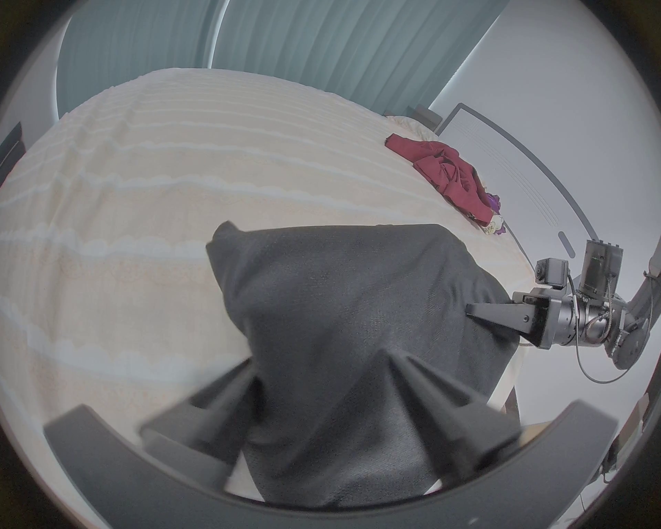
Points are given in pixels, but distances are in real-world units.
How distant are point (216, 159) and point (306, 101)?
519 millimetres

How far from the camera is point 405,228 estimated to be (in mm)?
201

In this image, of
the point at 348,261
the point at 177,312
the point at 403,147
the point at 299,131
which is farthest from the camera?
the point at 403,147

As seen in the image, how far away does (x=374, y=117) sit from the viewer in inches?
29.42

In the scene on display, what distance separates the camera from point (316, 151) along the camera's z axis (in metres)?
0.247

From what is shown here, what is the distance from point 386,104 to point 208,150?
1.770 m

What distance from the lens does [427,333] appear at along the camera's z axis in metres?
0.140

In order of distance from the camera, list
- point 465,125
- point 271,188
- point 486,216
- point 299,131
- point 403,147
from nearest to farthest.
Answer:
point 271,188 < point 299,131 < point 486,216 < point 403,147 < point 465,125

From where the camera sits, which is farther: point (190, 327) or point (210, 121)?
point (210, 121)

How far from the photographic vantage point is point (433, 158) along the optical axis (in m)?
0.412

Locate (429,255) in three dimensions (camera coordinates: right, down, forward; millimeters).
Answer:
(120, -11, 198)

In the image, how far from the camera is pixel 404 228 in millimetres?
199

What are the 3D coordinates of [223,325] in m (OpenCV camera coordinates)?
(-0.061, 0.035, 0.091)

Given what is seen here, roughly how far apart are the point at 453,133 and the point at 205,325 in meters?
1.739

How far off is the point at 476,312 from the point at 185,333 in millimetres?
271

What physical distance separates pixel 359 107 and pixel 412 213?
94.1cm

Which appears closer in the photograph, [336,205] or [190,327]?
[190,327]

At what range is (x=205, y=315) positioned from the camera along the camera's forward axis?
0.290ft

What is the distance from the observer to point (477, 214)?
14.51 inches

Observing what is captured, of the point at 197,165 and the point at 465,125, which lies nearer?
the point at 197,165

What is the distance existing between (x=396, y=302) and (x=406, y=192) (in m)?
0.241

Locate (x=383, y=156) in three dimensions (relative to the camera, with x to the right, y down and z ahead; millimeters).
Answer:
(126, -251, 369)

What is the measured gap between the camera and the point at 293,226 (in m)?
0.150
